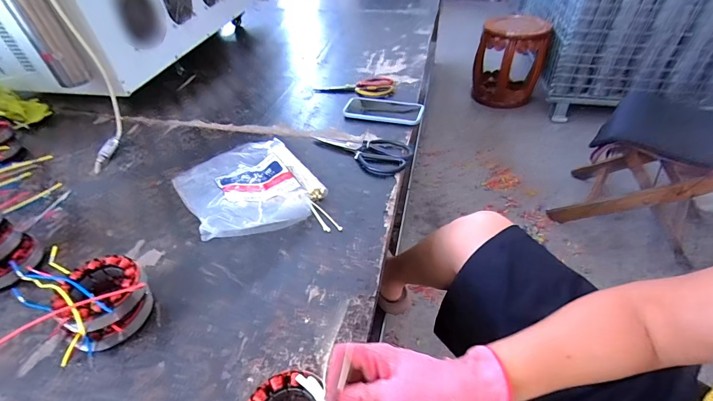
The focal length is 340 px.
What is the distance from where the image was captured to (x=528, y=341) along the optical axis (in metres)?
0.319

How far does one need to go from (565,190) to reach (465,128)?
1.739 ft

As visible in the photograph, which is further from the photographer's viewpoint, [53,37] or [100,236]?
[53,37]

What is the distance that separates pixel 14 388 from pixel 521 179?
146.2cm

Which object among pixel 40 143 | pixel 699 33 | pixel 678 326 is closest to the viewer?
pixel 678 326

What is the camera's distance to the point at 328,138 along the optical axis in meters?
0.671

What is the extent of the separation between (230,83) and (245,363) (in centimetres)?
79.8

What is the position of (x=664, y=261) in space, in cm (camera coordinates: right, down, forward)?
(98.1, 19.5, 108.0)

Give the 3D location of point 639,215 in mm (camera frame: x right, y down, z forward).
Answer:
(990, 51, 1186)

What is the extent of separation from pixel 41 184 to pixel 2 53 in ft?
1.215

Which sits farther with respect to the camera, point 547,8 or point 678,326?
point 547,8

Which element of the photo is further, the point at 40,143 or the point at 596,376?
the point at 40,143

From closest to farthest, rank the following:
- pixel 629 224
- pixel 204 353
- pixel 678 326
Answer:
pixel 678 326 < pixel 204 353 < pixel 629 224

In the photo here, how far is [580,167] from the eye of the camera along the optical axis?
54.13 inches

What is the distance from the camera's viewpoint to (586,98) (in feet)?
5.109

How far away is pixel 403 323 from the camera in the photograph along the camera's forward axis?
38.29 inches

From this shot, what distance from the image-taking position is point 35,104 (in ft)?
2.537

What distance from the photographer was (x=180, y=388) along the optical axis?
355 mm

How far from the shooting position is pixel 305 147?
0.661 m

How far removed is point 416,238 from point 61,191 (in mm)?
949

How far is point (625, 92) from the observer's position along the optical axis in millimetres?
1512

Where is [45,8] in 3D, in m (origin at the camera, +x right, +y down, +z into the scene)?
(-0.574, -0.354, 0.626)

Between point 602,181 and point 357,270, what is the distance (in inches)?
48.25
